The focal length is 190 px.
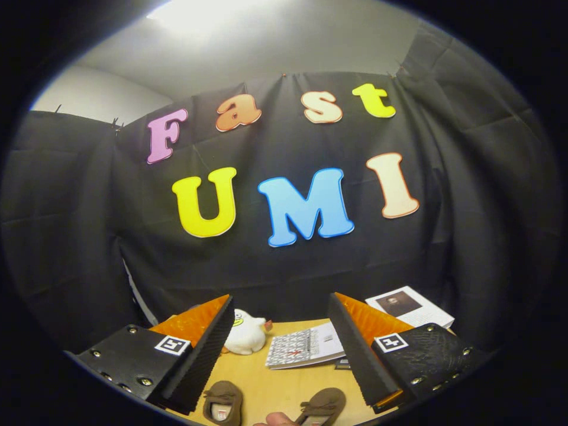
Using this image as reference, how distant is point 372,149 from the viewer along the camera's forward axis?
725 millimetres

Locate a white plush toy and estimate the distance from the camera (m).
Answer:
[247, 332], 0.465 m

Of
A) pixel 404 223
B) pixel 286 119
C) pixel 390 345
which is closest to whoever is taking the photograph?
pixel 390 345

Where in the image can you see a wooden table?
[282,381]

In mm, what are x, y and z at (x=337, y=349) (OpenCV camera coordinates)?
(132, 378, 344)

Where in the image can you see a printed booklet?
(306, 347)

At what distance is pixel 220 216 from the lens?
79.5 cm

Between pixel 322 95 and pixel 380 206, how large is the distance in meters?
0.669

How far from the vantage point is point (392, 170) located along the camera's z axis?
2.301 feet

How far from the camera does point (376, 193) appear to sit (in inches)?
28.15

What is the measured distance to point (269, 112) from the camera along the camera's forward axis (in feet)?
2.633

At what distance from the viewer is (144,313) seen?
83.3 cm

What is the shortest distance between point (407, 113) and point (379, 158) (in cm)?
37.0

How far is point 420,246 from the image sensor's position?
0.679 meters

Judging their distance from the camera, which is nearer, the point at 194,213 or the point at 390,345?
the point at 390,345

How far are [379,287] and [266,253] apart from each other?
0.513 meters

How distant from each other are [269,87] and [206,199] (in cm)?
74.3

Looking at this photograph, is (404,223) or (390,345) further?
(404,223)

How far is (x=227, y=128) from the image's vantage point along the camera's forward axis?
2.742ft

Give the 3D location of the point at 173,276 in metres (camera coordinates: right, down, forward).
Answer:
(-0.550, 0.356, 0.802)
